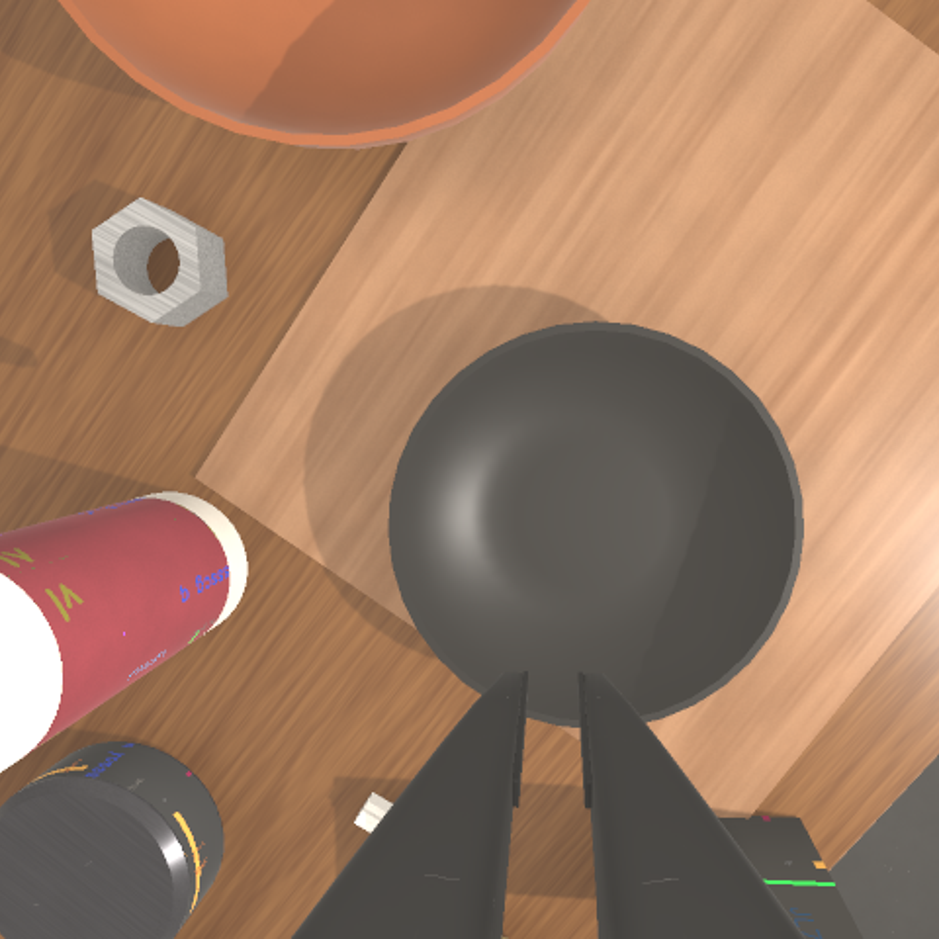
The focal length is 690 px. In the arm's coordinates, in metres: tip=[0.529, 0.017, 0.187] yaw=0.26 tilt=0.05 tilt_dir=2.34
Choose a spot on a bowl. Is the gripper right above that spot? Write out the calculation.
Bowl: at (597, 519)
Spot straight below the gripper: (563, 532)
Error right in the picture ≈ 0.014 m
Error up in the picture ≈ 0.006 m
Picture right, in the arm's axes = (cos(yaw), sin(yaw)) = (cos(0.26), sin(0.26)) = (0.966, 0.257)
Picture up, in the arm's axes = (-sin(yaw), cos(yaw)) = (-0.257, 0.966)
Move = error right × picture right + error up × picture up = 0.014 × (0.966, 0.257) + 0.006 × (-0.257, 0.966) = (0.012, 0.009) m
Goal = tip + move = (0.529, 0.017) + (0.012, 0.009) = (0.541, 0.026) m
Distance to move = √(0.012² + 0.009²) = 0.015 m
Lined up (within 0.02 m)? 0.015 < 0.02, so yes
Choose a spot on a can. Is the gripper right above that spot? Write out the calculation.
Can: at (102, 848)
Spot straight below the gripper: (563, 532)
Error right in the picture ≈ -0.174 m
Error up in the picture ≈ -0.119 m
Picture right, in the arm's axes = (cos(yaw), sin(yaw)) = (cos(0.26), sin(0.26)) = (0.966, 0.257)
Picture up, in the arm's axes = (-sin(yaw), cos(yaw)) = (-0.257, 0.966)
Move = error right × picture right + error up × picture up = -0.174 × (0.966, 0.257) + (-0.119) × (-0.257, 0.966) = (-0.138, -0.160) m
Goal = tip + move = (0.529, 0.017) + (-0.138, -0.160) = (0.391, -0.143) m
Distance to move = √((-0.138)² + (-0.160)²) = 0.211 m
Lined up (within 0.02 m)? 0.211 ≥ 0.02, so no
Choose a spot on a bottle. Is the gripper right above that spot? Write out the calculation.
Bottle: at (61, 625)
Spot straight below the gripper: (563, 532)
Error right in the picture ≈ -0.132 m
Error up in the picture ≈ -0.006 m
Picture right, in the arm's axes = (cos(yaw), sin(yaw)) = (cos(0.26), sin(0.26)) = (0.966, 0.257)
Picture up, in the arm's axes = (-sin(yaw), cos(yaw)) = (-0.257, 0.966)
Move = error right × picture right + error up × picture up = -0.132 × (0.966, 0.257) + (-0.006) × (-0.257, 0.966) = (-0.126, -0.040) m
Goal = tip + move = (0.529, 0.017) + (-0.126, -0.040) = (0.403, -0.023) m
Distance to move = √((-0.126)² + (-0.040)²) = 0.132 m
Lined up (within 0.02 m)? 0.132 ≥ 0.02, so no
